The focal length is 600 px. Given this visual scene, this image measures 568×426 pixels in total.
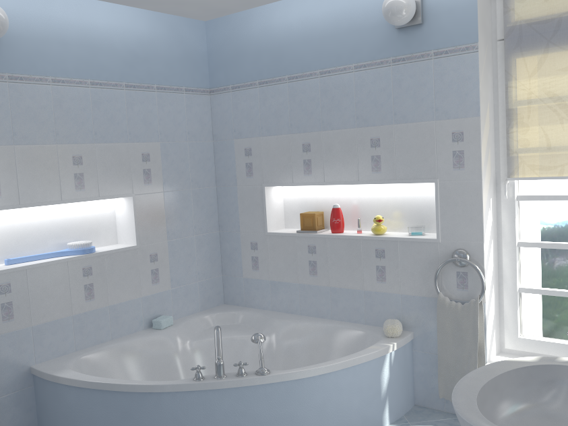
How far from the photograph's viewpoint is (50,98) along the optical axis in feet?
11.0

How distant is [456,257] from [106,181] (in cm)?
212

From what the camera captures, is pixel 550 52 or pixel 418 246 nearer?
pixel 550 52

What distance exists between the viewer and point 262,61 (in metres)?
4.02

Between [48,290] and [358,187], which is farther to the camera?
[358,187]

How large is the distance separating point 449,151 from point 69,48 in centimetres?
224

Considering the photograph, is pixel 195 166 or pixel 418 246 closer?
pixel 418 246

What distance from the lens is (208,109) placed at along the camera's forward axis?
4.34 meters

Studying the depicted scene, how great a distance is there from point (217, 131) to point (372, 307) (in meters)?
1.70

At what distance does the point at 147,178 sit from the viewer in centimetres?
392

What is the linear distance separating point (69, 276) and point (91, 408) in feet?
2.66

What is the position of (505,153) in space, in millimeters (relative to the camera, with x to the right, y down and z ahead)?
(1210, -325, 3281)

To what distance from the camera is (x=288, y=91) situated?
392 centimetres

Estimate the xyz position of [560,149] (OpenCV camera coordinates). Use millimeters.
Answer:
(1422, -324, 3091)

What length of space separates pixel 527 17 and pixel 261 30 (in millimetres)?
1678

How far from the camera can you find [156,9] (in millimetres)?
3400

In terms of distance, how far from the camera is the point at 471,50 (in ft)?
10.3

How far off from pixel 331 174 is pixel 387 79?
675 millimetres

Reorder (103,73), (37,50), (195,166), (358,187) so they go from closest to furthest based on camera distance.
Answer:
(37,50), (103,73), (358,187), (195,166)

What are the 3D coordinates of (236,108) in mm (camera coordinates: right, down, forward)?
(-338, -739, 4211)

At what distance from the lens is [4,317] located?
317cm

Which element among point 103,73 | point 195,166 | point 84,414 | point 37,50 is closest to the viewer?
point 84,414

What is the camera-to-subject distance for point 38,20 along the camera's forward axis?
331cm
